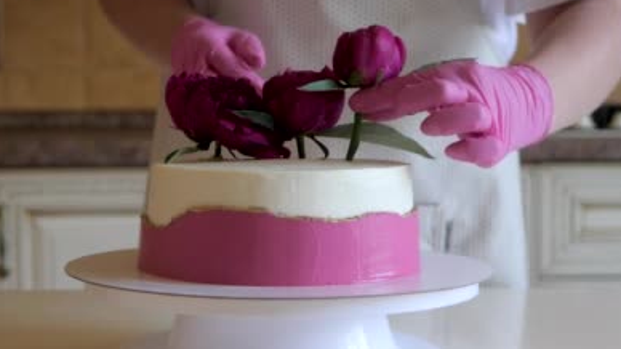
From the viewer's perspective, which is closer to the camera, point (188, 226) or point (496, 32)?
point (188, 226)

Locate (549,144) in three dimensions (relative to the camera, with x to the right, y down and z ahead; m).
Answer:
(0.35, -0.04, 1.94)

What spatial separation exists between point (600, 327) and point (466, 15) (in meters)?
0.42

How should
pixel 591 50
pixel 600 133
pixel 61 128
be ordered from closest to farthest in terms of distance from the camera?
pixel 591 50
pixel 600 133
pixel 61 128

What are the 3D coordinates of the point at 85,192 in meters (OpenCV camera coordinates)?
(-0.33, 0.03, 1.92)

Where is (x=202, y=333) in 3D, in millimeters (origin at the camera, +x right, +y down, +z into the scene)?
(-59, 87, 722)

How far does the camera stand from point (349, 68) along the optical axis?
0.72 meters

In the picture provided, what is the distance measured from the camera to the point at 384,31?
72 centimetres

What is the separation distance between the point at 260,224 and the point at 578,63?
421 millimetres

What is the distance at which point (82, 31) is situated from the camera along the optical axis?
240 centimetres

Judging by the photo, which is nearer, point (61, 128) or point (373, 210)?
point (373, 210)

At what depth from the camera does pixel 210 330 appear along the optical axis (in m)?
0.72

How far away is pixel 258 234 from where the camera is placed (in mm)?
699

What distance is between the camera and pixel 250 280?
0.70 m

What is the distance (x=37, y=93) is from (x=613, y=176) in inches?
41.4

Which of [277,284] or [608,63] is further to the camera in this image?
[608,63]

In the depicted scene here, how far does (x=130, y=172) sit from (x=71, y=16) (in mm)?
576

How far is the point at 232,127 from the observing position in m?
0.73

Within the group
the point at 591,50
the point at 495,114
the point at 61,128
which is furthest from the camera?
the point at 61,128

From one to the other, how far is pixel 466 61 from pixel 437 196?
430 millimetres

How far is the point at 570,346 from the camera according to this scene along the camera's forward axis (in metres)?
0.82

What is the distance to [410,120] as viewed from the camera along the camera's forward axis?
119cm

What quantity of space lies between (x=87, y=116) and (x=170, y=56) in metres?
1.24
